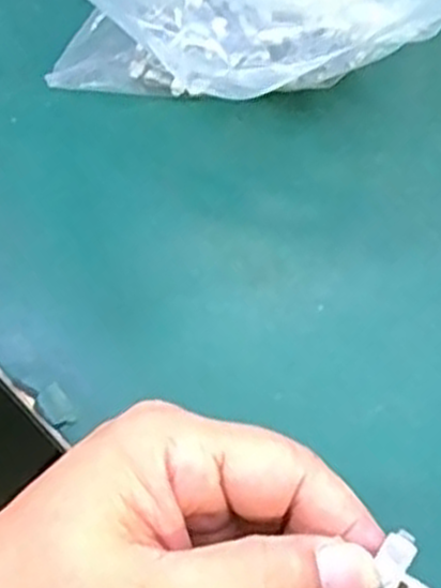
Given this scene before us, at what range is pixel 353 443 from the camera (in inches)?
11.92

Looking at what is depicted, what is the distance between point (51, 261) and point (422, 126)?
6.88 inches

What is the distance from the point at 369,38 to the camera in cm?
34.2

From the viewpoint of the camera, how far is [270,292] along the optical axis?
0.337m

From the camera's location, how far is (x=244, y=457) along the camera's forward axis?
0.209 m

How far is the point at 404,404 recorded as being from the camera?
1.010 feet

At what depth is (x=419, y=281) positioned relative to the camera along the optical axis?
337mm

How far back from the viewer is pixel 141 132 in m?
0.388

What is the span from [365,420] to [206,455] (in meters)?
0.113

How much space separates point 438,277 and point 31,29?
238 mm

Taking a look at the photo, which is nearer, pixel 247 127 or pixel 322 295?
pixel 322 295

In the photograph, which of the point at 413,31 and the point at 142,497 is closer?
the point at 142,497

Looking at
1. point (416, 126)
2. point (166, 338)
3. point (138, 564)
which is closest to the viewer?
point (138, 564)

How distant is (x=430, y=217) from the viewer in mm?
353

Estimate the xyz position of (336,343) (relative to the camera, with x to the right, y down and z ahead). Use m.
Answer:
(0.044, 0.018, 0.322)

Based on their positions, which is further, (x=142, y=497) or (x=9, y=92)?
(x=9, y=92)

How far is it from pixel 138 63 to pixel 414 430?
21.0 centimetres

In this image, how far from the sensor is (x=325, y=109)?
0.390 meters

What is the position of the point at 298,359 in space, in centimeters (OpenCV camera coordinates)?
(2.9, 2.4, 31.9)

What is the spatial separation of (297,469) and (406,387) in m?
0.113

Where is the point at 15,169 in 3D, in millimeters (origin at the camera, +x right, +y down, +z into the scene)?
(-93, -56, 375)

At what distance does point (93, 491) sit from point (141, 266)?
0.153m

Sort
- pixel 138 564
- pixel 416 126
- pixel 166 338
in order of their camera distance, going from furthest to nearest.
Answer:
pixel 416 126 → pixel 166 338 → pixel 138 564
